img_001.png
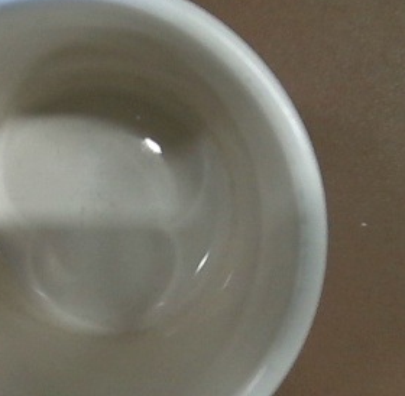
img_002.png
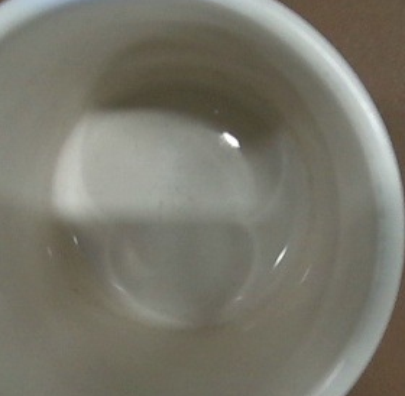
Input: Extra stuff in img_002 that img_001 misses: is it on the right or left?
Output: Left.
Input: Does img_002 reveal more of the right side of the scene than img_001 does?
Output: No.
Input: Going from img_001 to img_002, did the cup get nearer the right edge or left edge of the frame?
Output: Right edge.
